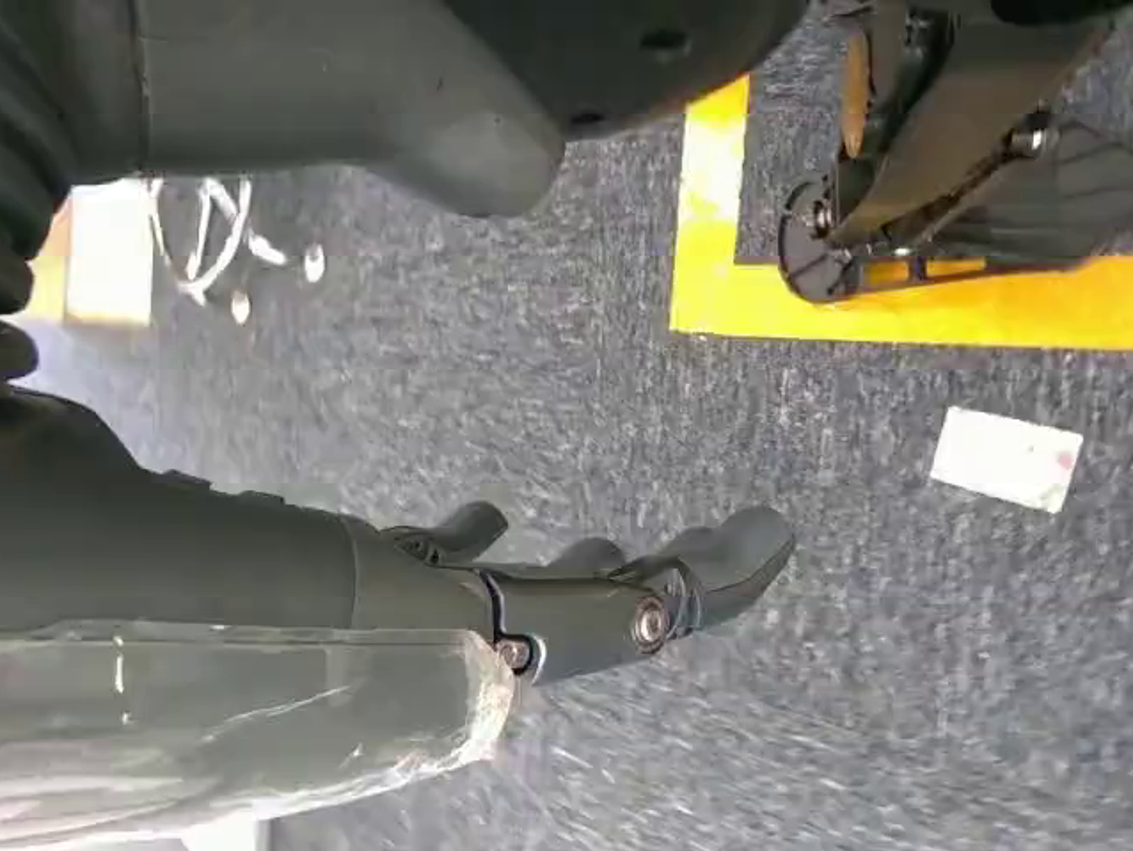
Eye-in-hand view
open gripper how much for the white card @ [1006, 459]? around 5.5 cm
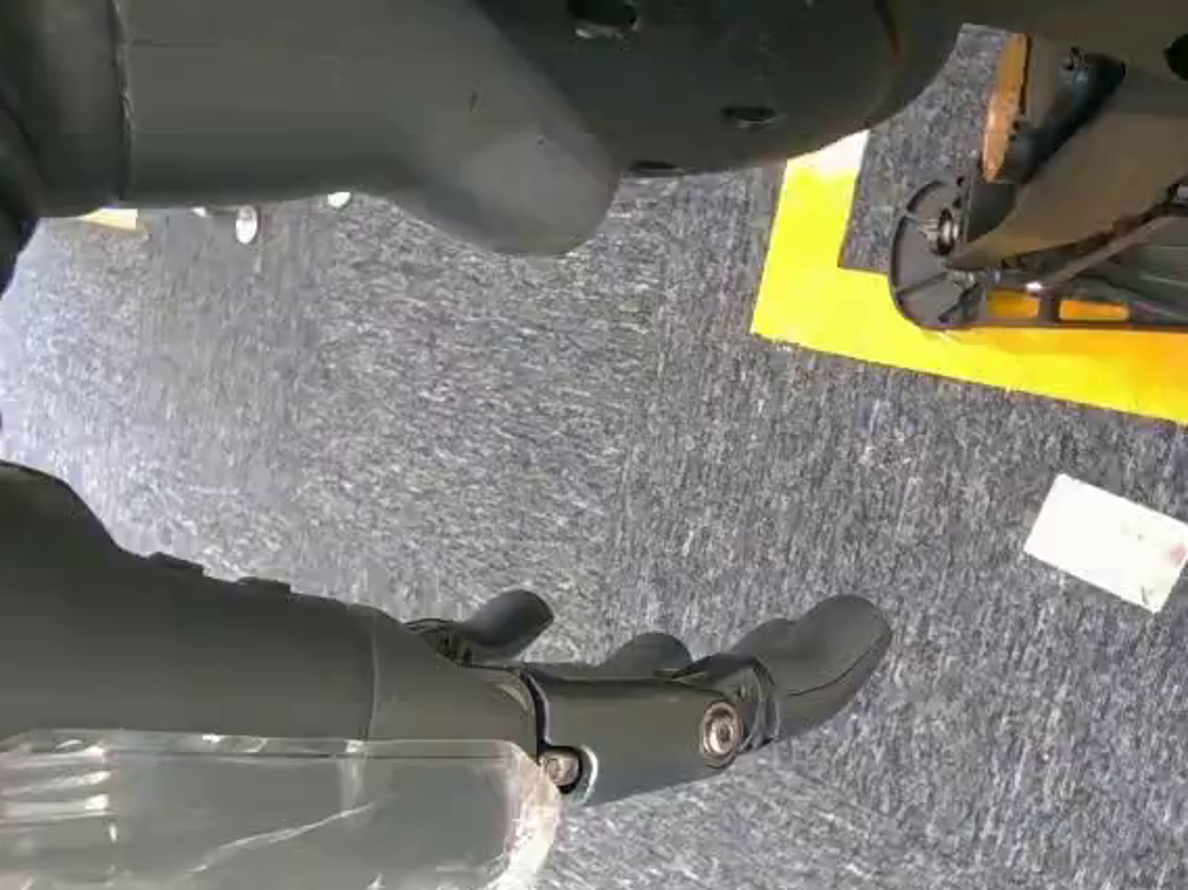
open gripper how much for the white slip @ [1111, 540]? around 5.3 cm
